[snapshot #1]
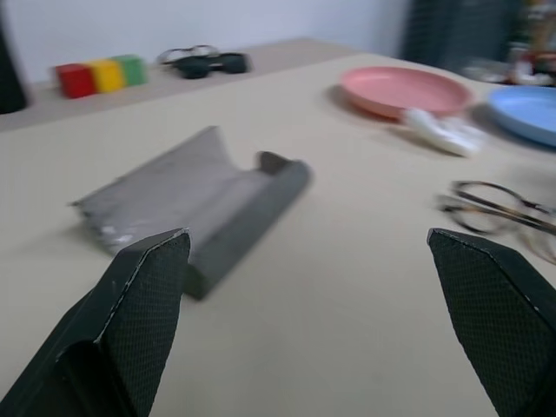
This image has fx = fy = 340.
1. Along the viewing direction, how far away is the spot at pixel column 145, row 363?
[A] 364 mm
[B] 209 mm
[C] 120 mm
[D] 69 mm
[D] 69 mm
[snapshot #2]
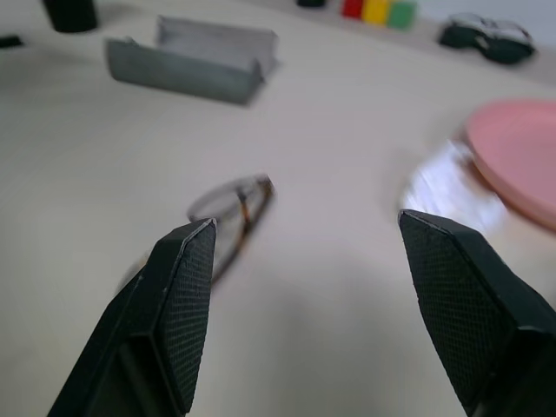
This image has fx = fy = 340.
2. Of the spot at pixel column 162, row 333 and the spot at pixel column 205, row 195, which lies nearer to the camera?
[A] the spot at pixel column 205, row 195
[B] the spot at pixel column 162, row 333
[B] the spot at pixel column 162, row 333
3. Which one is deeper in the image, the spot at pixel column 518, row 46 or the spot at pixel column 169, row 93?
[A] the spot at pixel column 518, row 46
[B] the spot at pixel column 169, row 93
[A] the spot at pixel column 518, row 46
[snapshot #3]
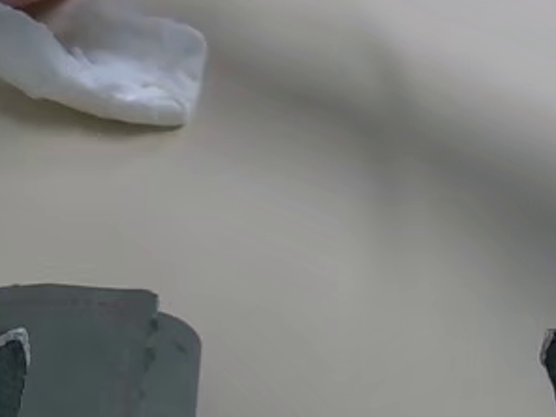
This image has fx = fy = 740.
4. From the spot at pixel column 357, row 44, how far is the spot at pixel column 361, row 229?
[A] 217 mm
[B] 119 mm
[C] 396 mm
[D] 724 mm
[B] 119 mm
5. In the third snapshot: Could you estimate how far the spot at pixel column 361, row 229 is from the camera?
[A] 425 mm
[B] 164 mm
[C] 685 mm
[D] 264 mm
[D] 264 mm
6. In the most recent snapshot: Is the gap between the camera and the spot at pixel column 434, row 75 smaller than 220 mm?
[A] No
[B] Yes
[A] No
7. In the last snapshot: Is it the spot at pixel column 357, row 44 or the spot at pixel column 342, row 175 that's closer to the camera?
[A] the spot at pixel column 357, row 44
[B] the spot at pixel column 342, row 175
[B] the spot at pixel column 342, row 175
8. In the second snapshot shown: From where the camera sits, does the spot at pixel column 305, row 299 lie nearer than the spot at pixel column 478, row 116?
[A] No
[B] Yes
[B] Yes
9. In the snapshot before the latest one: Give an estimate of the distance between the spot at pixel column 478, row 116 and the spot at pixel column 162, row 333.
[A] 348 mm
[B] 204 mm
[A] 348 mm
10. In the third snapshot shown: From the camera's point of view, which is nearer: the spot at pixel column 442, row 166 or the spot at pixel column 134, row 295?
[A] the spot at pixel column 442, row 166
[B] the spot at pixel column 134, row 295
[B] the spot at pixel column 134, row 295
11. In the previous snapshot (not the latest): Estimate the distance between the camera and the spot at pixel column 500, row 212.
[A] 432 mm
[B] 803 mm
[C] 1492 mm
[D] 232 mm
[D] 232 mm
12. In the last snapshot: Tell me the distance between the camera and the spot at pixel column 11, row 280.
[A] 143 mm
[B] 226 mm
[B] 226 mm
